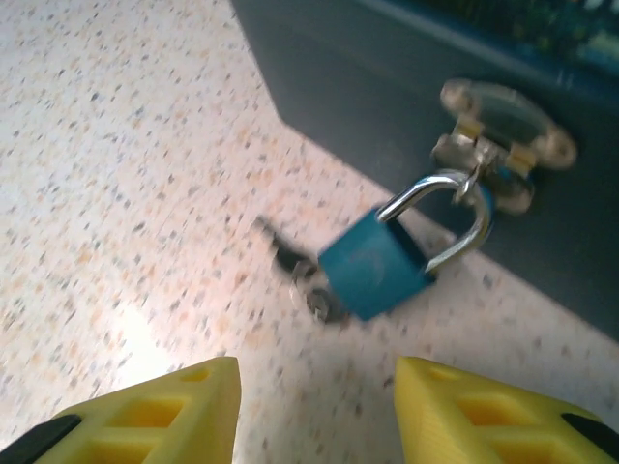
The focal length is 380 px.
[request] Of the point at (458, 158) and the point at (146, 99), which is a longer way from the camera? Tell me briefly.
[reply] The point at (146, 99) sits farther back.
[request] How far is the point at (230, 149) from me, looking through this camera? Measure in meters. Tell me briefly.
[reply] 0.146 m or so.
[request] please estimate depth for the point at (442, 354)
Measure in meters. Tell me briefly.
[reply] The depth is 0.109 m.
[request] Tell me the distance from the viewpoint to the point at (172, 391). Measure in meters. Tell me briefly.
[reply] Approximately 0.073 m.
